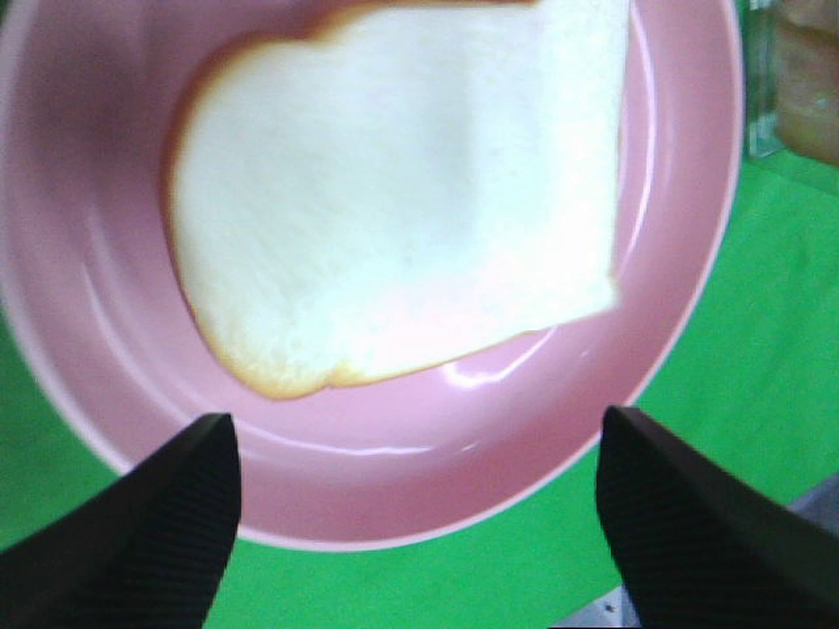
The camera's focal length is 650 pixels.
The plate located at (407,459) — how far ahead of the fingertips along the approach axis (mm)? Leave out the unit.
77
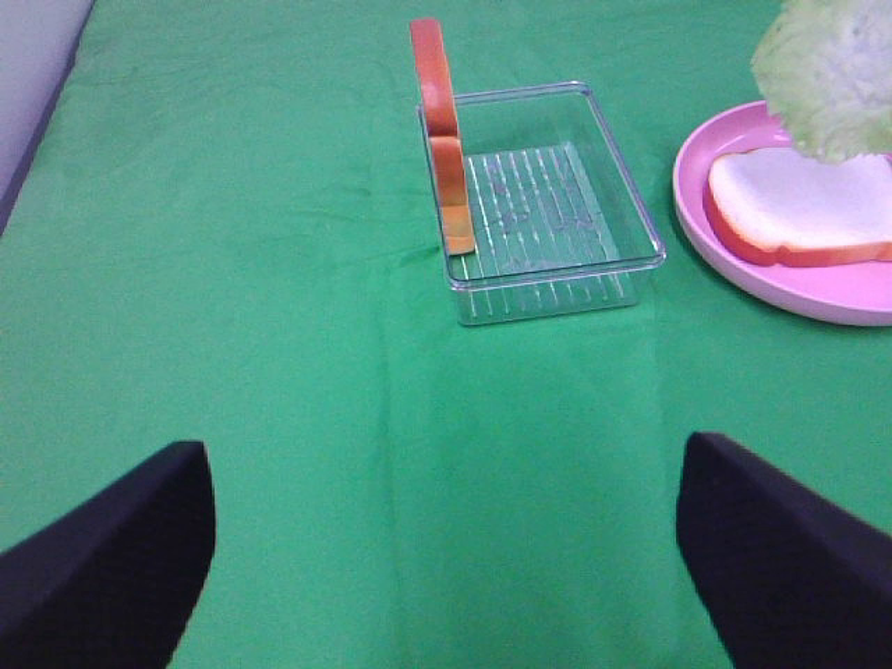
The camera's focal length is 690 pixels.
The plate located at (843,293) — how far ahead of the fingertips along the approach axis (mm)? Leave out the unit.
310
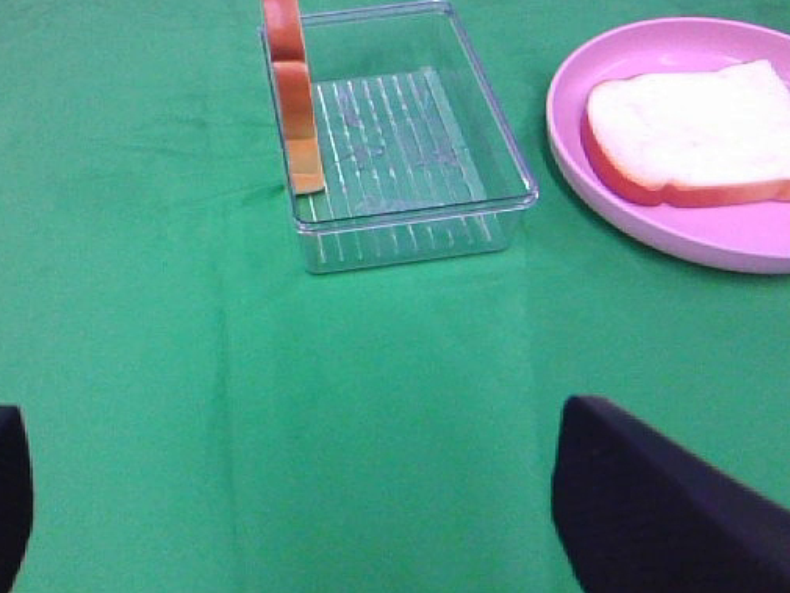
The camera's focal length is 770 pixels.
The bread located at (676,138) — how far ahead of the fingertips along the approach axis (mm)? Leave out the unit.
354
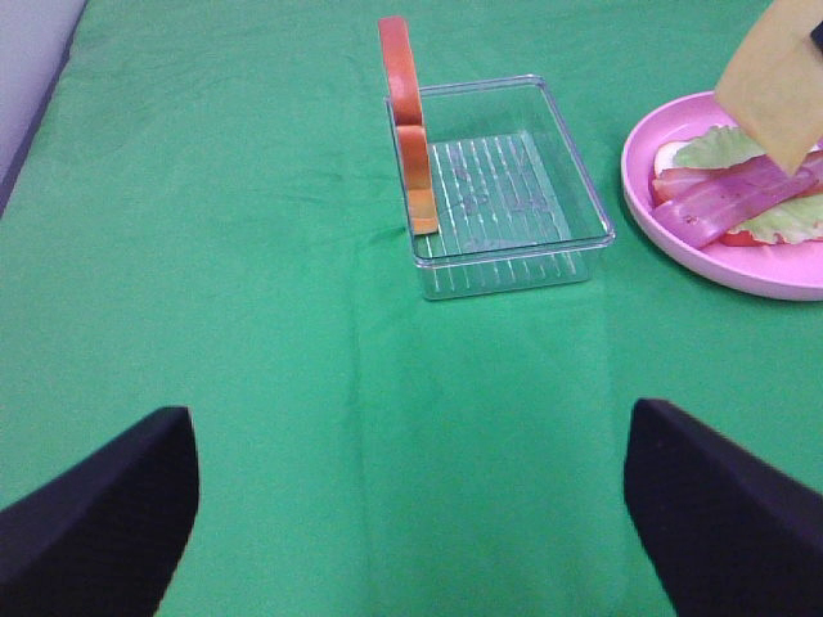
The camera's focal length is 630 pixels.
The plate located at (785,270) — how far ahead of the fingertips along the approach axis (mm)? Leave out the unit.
309
